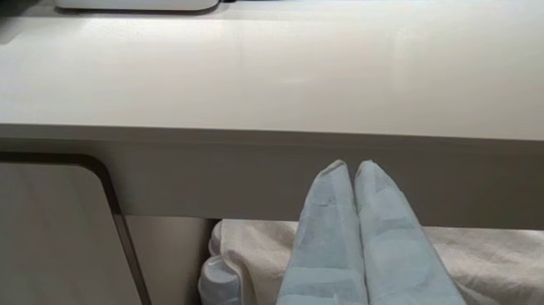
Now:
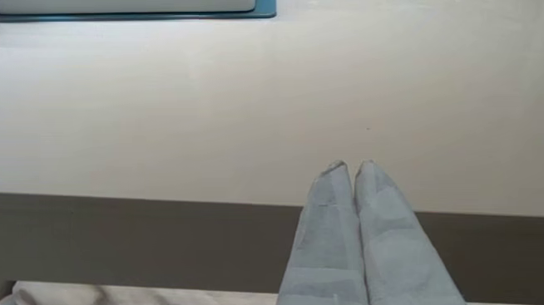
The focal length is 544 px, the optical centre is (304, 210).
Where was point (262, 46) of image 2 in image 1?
[500, 20]
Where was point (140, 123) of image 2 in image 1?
[442, 81]
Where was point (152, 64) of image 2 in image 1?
[414, 34]
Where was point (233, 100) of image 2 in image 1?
[508, 62]
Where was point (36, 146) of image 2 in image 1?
[365, 99]
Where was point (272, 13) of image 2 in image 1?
out of view
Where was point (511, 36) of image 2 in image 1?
out of view
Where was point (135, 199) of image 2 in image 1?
[485, 138]
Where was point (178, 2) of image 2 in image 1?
out of view
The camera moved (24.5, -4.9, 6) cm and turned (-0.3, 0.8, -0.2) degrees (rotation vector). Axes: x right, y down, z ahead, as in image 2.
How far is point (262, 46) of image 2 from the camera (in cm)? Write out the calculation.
Match in image 1: (500, 20)
Lens distortion: small
Without the rotation = (500, 20) rotated by (0.3, -0.8, 0.2) degrees = (492, 18)
Shift in x = 492 - 262 = 230 px
Pixels from centre = 492 - 304 = 188 px
Depth = (focal length · move right - pixels from centre · move ahead) / shift = (544 · 24.5 - 188 · 6) / 230 = (13328 - 1128) / 230 = 12200 / 230 = 53.0 cm
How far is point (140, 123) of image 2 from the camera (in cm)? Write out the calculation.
Match in image 1: (442, 81)
Lens distortion: small
Without the rotation = (442, 81) rotated by (0.3, -0.8, 0.2) degrees = (435, 79)
Shift in x = 435 - 140 = 295 px
Pixels from centre = 435 - 304 = 131 px
Depth = (focal length · move right - pixels from centre · move ahead) / shift = (544 · 24.5 - 131 · 6) / 295 = (13328 - 786) / 295 = 12542 / 295 = 42.5 cm
